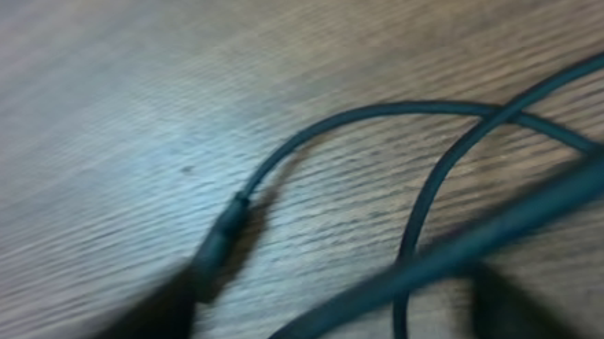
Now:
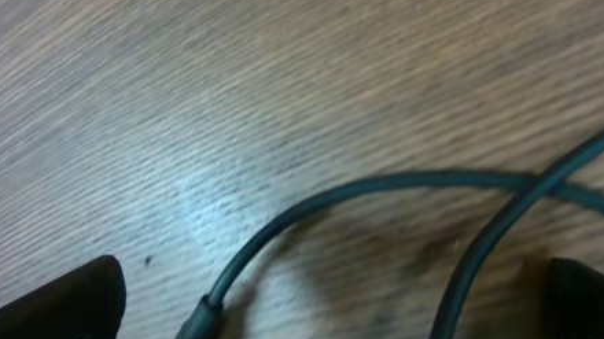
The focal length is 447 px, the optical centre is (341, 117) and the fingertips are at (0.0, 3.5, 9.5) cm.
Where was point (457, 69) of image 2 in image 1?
[448, 24]
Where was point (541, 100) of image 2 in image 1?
[511, 50]
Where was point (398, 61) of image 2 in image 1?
[403, 17]
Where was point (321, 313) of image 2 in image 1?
[329, 210]
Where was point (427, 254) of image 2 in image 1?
[415, 165]
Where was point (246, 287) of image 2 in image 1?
[268, 191]
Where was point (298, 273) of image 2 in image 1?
[311, 180]
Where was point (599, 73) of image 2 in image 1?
[556, 30]
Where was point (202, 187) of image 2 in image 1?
[236, 112]
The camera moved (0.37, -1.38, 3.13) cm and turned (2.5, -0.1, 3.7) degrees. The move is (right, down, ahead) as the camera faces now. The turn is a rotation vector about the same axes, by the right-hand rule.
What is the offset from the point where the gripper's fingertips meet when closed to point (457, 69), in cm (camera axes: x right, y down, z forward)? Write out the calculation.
Same point in image 1: (448, 24)
Lens distortion: small
Without the rotation = (448, 24) rotated by (-2.5, 0.1, -3.7) degrees = (442, 37)
Parallax in y = 37 - 69 = -32 px
Pixels from centre = 37 - 117 = -80 px
Depth = (focal length * move down - pixels from centre * move ahead) / parallax = (447 * (-1.38) - (-80) * 3.13) / (-32) = (-616.86 - (-250.4)) / (-32) = -366.46 / (-32) = 11.5 cm
Right of the camera = (x - centre x) * depth / focal length = (457 - 341) * 11.5 / 447 = 3.0 cm
Down from the camera = (y - centre y) * depth / focal length = (69 - 117) * 11.5 / 447 = -1.2 cm
From the fingertips = (right, down, depth) - fingertips = (3.0, -1.2, 11.5) - (0.0, 3.5, 9.5) = (3.0, -4.7, 2.0) cm
Between the fingers? no
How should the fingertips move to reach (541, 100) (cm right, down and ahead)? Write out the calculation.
Same point in image 1: (511, 50)
Lens distortion: small
Without the rotation = (511, 50) rotated by (-2.5, 0.1, -3.7) degrees = (507, 59)
Parallax in y = 59 - 100 = -41 px
Pixels from centre = 59 - 117 = -58 px
Depth = (focal length * move down - pixels from centre * move ahead) / parallax = (447 * (-1.38) - (-58) * 3.13) / (-41) = (-616.86 - (-181.54)) / (-41) = -435.32 / (-41) = 10.6 cm
Right of the camera = (x - centre x) * depth / focal length = (541 - 341) * 10.6 / 447 = 4.7 cm
Down from the camera = (y - centre y) * depth / focal length = (100 - 117) * 10.6 / 447 = -0.4 cm
From the fingertips = (right, down, depth) - fingertips = (4.7, -0.4, 10.6) - (0.0, 3.5, 9.5) = (4.7, -3.9, 1.1) cm
Between the fingers? no
